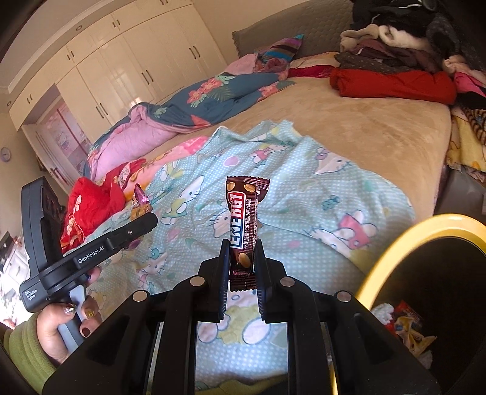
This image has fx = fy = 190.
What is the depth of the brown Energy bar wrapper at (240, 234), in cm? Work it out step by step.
True size ≈ 8.0 cm
Edges: (233, 290), (248, 176)
Size in pixels = √((248 - 233)² + (290 - 176)²) = 115 px
Distance = focal length · true size / size in pixels = 190 · 8.0 / 115 = 13.2 cm
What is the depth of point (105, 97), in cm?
177.4
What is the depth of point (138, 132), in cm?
101.5
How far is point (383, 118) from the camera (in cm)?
34.7
